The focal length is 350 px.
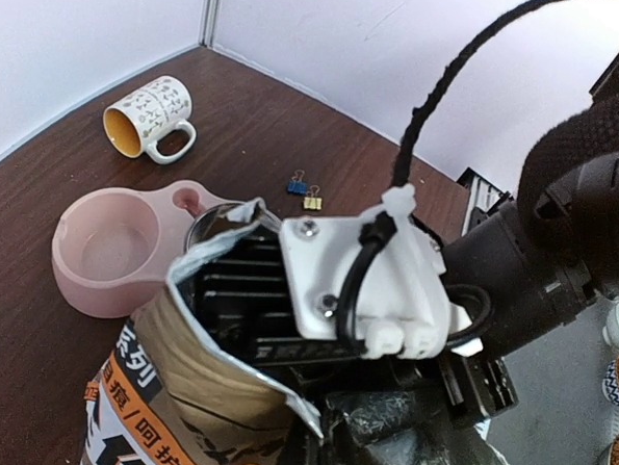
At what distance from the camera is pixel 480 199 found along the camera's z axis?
67.3cm

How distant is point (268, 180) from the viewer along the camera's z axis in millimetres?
530

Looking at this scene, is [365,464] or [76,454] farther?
[76,454]

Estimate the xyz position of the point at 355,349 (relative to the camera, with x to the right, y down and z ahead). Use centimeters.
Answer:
(1.1, 2.8, 8.1)

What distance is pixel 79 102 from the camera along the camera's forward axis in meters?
0.530

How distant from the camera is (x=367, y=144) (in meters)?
0.661

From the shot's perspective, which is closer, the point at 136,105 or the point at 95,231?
the point at 95,231

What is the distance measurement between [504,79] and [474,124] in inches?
4.56

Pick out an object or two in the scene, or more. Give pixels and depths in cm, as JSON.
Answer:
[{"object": "white patterned mug", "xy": [150, 115], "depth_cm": 44.4}, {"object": "pink double bowl", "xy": [119, 251], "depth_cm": 38.9}]

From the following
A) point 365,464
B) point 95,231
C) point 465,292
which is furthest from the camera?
point 95,231

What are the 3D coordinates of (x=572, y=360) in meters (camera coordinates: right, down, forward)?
(0.482, 0.230, 0.485)

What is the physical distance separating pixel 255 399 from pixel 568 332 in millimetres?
687

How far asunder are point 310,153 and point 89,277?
0.401 meters

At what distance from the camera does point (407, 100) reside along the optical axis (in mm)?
673

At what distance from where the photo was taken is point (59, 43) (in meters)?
0.426

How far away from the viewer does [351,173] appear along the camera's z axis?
59.4 centimetres

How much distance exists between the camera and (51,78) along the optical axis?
17.74 inches

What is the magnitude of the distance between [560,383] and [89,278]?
0.719 metres
